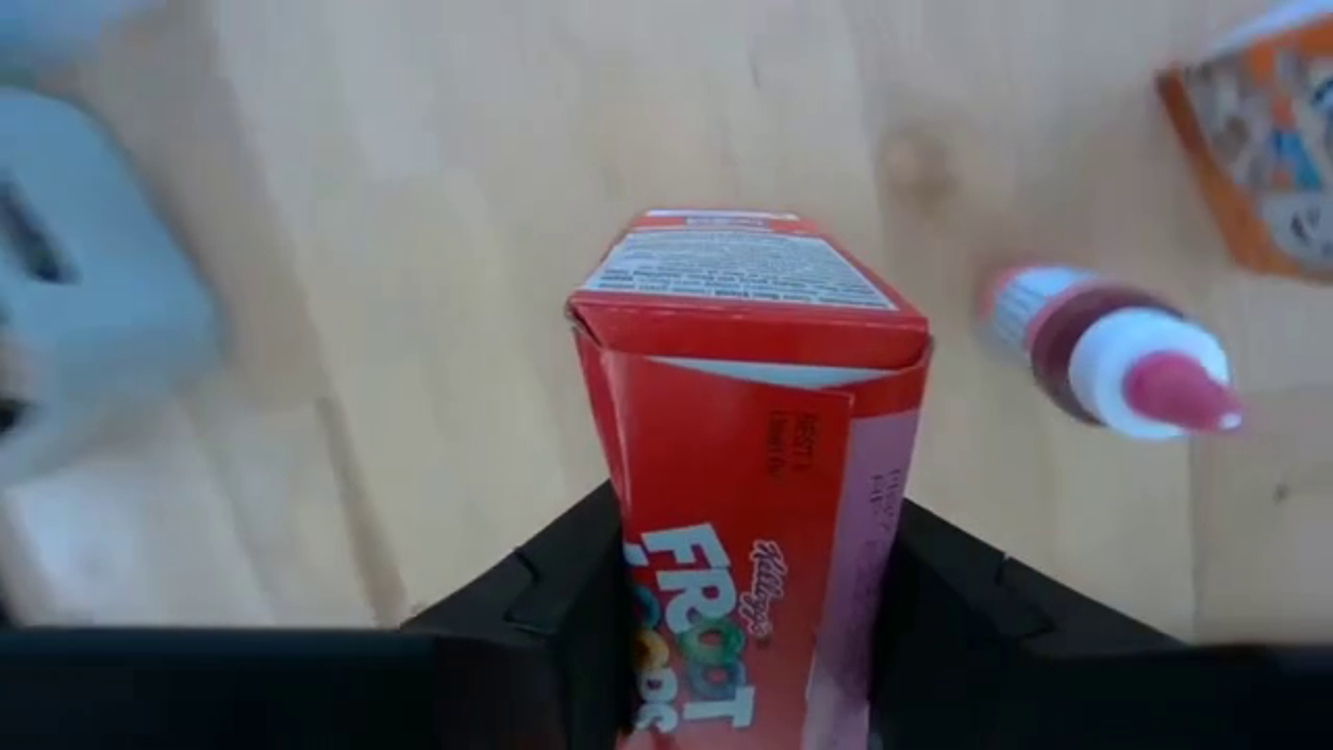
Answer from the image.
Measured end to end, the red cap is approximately 2.2 centimeters.
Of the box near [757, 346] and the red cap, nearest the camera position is the box.
